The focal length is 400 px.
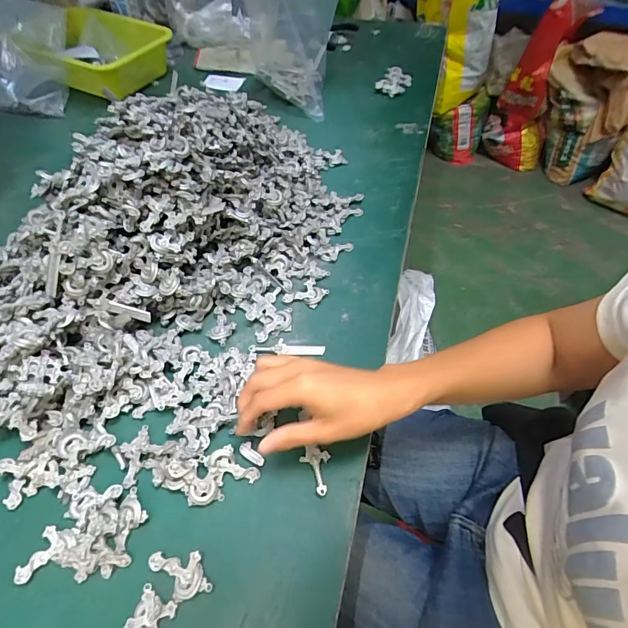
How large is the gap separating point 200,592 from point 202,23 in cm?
107.2

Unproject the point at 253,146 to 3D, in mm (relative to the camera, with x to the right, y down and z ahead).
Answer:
(-79, -219, 527)

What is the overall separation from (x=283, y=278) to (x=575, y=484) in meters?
0.334

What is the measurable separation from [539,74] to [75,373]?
1.959 m

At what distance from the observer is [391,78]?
0.766 metres

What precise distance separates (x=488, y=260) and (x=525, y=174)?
760 mm

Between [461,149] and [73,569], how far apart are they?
2.153m

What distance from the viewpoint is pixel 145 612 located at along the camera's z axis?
0.286 metres

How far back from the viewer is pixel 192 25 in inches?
36.10

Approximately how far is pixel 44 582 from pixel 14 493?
0.079 metres

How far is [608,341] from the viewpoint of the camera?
32.4 centimetres

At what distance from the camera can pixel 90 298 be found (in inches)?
15.25

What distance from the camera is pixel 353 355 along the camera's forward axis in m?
0.419

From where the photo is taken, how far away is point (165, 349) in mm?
410

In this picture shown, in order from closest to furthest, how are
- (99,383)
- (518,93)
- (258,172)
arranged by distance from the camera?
(99,383) < (258,172) < (518,93)

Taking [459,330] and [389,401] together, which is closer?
[389,401]

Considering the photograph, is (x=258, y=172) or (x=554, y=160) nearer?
(x=258, y=172)

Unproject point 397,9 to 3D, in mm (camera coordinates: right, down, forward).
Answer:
(375, -1361, 1800)

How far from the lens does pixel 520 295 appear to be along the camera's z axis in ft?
4.885

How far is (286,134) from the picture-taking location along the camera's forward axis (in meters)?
0.606

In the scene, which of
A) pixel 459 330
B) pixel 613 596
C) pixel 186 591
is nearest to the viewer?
pixel 613 596

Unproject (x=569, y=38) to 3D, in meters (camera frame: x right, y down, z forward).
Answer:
(1.071, -1.157, 1.693)

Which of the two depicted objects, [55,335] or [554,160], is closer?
[55,335]
